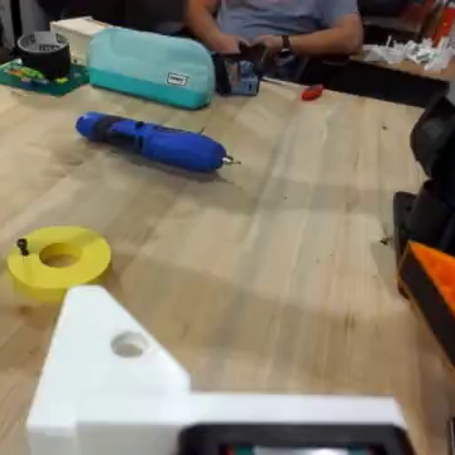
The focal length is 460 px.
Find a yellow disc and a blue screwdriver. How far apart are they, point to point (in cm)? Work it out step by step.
Yellow disc: pixel (60, 259), depth ≈ 42.5 cm
Blue screwdriver: pixel (153, 139), depth ≈ 58.0 cm
Difference across the image ≈ 16.1 cm
Depth difference = 58.0 − 42.5 = 15.5 cm
Distance = √(difference across the image² + depth difference²) = √(16.1² + 15.5²) = 22.3 cm
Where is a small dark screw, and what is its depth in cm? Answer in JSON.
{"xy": [22, 248], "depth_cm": 40.1}
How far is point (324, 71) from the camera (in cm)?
159.5
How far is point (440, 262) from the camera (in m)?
0.207
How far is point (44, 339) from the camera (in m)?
0.352
